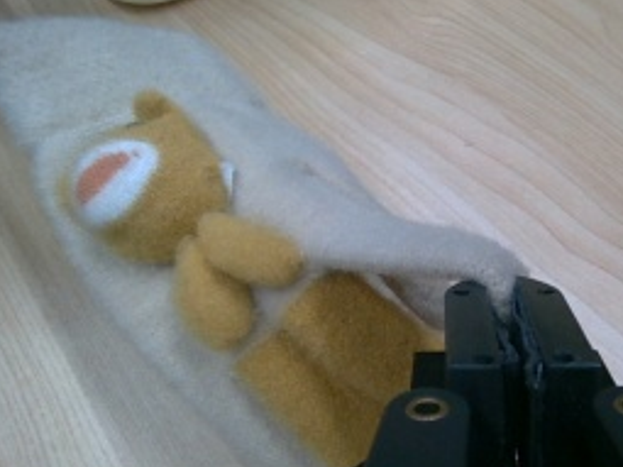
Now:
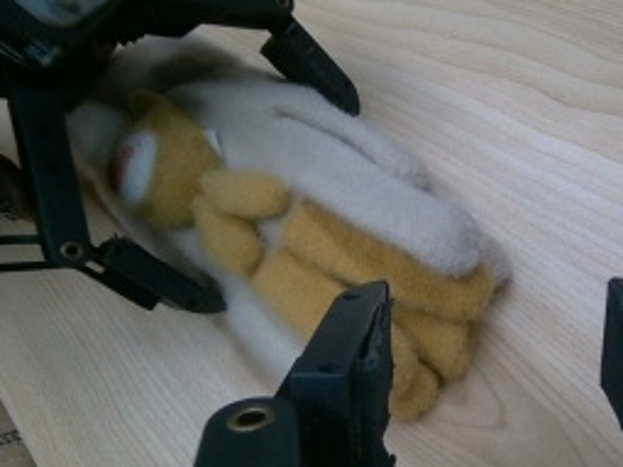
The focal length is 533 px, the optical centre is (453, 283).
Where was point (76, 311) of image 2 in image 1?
[12, 335]
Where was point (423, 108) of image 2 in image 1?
[435, 212]
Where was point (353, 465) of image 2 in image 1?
on the gripper
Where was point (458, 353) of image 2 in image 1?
out of view
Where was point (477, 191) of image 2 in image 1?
hidden
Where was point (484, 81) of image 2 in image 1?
[497, 202]
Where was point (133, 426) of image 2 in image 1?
out of view
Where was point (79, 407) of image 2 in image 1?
out of view
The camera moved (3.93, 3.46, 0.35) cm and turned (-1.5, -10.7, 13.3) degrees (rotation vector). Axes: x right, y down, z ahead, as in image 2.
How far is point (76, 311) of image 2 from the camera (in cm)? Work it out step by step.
In image 1: (12, 335)
Lens distortion: small
Without the rotation = (12, 335) rotated by (1.5, 10.7, -13.3) degrees = (178, 393)
Disparity in x = 178 - 76 = 102 px
Pixels from centre = 178 - 453 = -275 px
Depth = (focal length · move right - pixels from centre · move ahead) / disparity = (533 · 3.93 - (-275) · 0.35) / 102 = (2094.69 - (-96.25)) / 102 = 2190.94 / 102 = 21.5 cm
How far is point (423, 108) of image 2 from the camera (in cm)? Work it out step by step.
In image 1: (435, 212)
Lens distortion: small
Without the rotation = (435, 212) rotated by (1.5, 10.7, -13.3) degrees = (517, 192)
Disparity in x = 517 - 423 = 94 px
Pixels from centre = 517 - 453 = 64 px
Depth = (focal length · move right - pixels from centre · move ahead) / disparity = (533 · 3.93 - 64 · 0.35) / 94 = (2094.69 - 22.4) / 94 = 2072.29 / 94 = 22.0 cm
